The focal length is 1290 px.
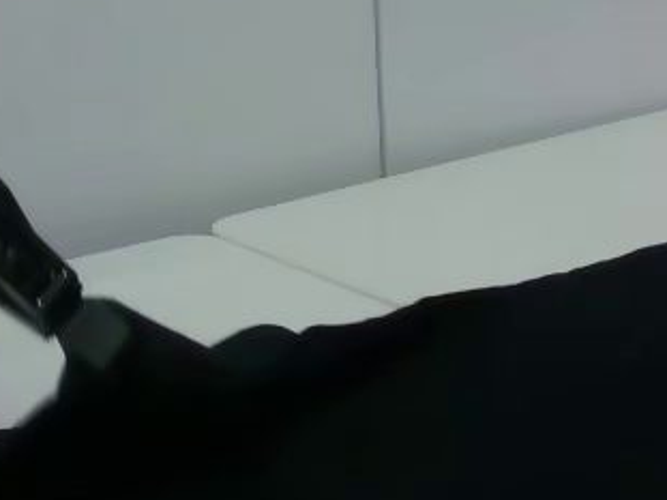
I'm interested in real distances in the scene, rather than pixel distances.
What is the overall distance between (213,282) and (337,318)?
10.3 cm

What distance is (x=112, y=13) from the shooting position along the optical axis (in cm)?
84.5

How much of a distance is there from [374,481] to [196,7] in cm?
45.6

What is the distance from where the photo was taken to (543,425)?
21.93 inches

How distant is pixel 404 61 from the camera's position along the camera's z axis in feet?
3.208

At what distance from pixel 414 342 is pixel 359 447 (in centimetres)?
11.5

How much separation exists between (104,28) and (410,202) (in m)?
0.243

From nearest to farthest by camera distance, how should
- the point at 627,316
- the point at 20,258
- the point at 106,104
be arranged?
the point at 20,258
the point at 627,316
the point at 106,104

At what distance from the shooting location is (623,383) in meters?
0.595

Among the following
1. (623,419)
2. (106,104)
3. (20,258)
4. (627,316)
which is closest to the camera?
(20,258)

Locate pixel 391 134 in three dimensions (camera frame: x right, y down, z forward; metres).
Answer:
(0.044, -0.088, 0.988)

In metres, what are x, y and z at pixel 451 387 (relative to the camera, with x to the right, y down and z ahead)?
(0.052, 0.061, 0.596)

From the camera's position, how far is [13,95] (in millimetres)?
824

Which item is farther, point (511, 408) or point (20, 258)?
point (511, 408)

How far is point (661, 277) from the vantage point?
729 millimetres

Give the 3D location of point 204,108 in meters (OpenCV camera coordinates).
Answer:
(-0.089, -0.099, 0.899)

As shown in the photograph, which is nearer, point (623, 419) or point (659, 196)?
point (623, 419)

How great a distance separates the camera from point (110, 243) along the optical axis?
887mm

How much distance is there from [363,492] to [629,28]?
685 mm

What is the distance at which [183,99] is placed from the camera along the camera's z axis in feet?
2.913

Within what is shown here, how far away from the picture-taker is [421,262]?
781mm

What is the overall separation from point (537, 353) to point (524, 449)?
0.100m
